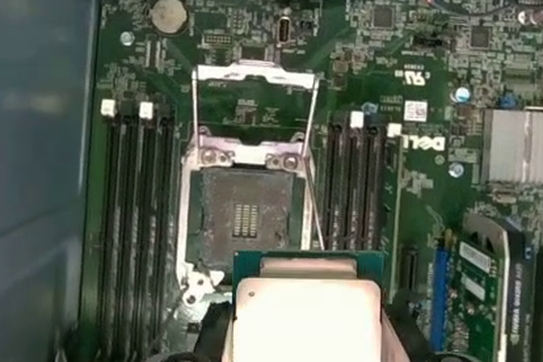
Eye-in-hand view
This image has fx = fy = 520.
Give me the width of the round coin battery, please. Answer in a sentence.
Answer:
The estimated width of the round coin battery is 0.020 m.
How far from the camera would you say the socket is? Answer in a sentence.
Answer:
The socket has a depth from the camera of 0.297 m.
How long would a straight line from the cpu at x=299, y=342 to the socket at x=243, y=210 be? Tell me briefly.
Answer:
From the cpu to the socket it is 0.150 m.
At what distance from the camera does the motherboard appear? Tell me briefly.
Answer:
Measured from the camera, the motherboard is 0.305 m away.
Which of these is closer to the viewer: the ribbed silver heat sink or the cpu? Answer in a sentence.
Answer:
The ribbed silver heat sink and the cpu differ in depth, and the closer of them is the cpu.
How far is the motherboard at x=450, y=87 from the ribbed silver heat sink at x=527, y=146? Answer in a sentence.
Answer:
The estimated distance from the ribbed silver heat sink to the motherboard is 0.055 m.
